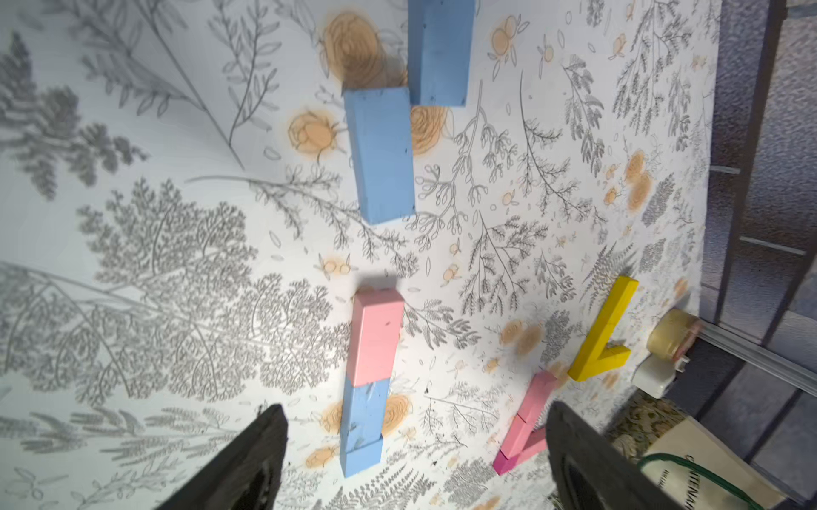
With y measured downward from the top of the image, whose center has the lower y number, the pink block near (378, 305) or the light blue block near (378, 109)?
The light blue block.
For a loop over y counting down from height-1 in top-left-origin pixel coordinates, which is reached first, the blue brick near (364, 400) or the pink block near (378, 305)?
The blue brick.
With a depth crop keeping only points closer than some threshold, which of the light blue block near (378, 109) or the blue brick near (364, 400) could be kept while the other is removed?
The light blue block.
